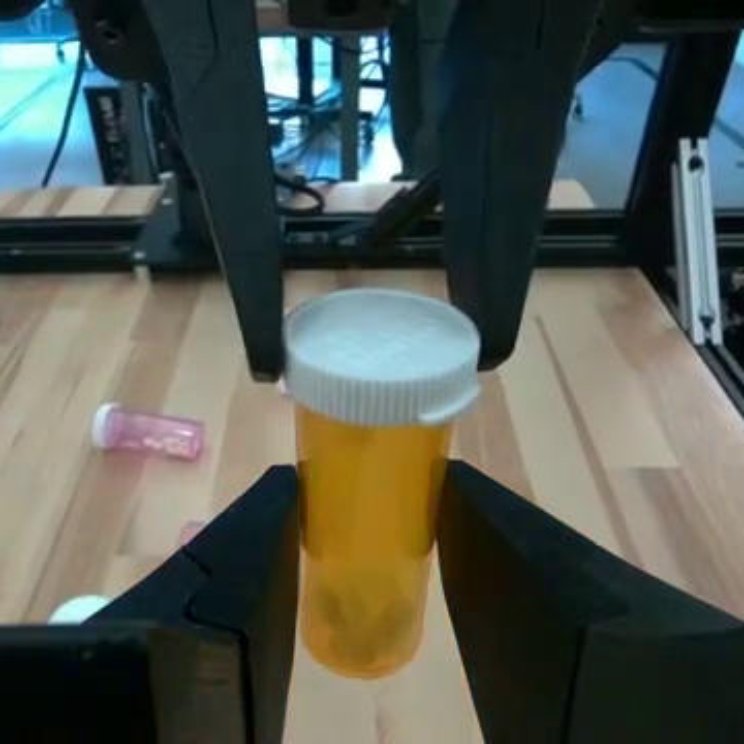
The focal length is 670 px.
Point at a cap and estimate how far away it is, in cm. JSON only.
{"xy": [381, 342], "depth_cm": 8.6}
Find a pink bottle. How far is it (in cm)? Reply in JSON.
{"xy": [127, 430], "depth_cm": 39.8}
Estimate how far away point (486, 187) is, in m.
0.09
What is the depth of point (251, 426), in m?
0.42
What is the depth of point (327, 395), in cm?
8.3
